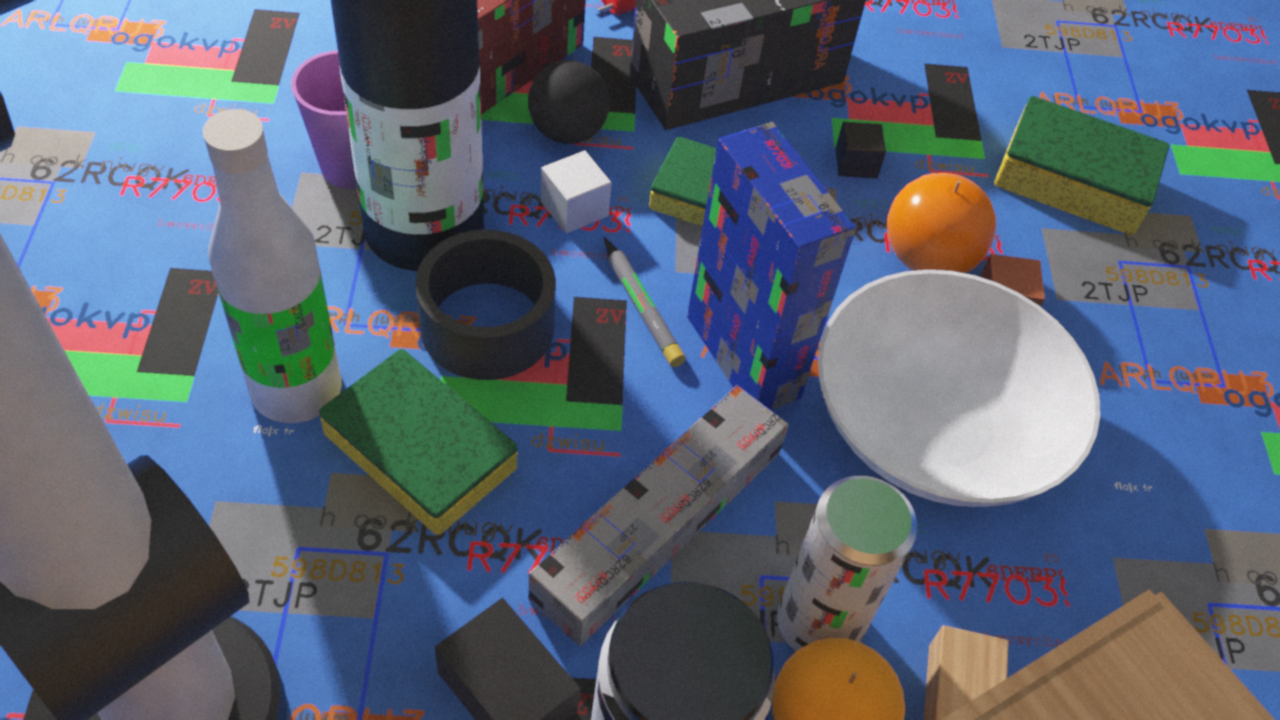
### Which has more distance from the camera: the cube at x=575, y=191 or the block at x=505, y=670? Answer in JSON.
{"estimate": "cube"}

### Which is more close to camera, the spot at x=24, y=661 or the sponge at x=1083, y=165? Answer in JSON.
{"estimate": "spot at x=24, y=661"}

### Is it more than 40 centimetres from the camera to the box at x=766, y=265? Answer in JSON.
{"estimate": true}

